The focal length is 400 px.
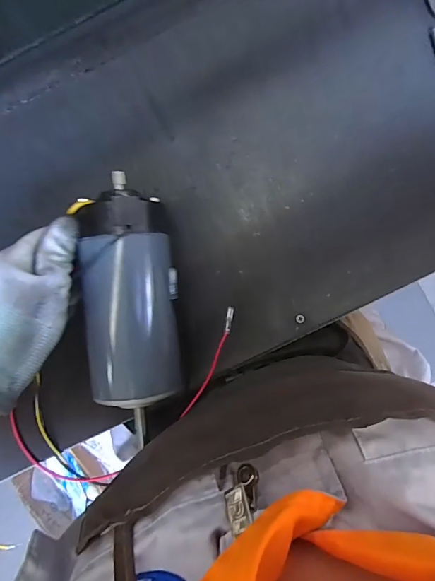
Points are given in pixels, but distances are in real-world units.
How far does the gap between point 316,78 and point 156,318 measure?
25.6 centimetres

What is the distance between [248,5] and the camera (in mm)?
351

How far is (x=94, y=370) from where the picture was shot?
319 millimetres

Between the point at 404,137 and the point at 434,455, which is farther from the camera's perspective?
the point at 404,137

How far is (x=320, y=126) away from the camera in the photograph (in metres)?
0.358

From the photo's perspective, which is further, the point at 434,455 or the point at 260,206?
the point at 260,206

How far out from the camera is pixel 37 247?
0.960ft

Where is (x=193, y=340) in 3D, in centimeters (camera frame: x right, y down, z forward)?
(-2.1, 4.5, 35.7)

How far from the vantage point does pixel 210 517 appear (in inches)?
7.34

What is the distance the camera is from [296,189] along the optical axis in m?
0.361

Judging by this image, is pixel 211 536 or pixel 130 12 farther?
pixel 130 12

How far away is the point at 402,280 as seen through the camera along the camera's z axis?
360 mm

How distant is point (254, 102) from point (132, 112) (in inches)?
4.36

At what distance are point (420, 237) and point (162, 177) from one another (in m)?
0.241

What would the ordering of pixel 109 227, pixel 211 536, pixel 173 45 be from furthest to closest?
pixel 173 45 → pixel 109 227 → pixel 211 536

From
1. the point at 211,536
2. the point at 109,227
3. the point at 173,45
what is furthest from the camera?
the point at 173,45

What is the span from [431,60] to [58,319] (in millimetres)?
381

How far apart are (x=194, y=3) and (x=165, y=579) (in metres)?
0.420

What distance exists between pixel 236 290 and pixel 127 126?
0.586 feet

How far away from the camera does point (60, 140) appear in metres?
0.370

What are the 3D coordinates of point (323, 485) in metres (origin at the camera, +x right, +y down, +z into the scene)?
(0.055, 0.102, 0.207)

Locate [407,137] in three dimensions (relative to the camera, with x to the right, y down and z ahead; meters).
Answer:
(0.171, -0.138, 0.357)

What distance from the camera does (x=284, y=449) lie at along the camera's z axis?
226mm
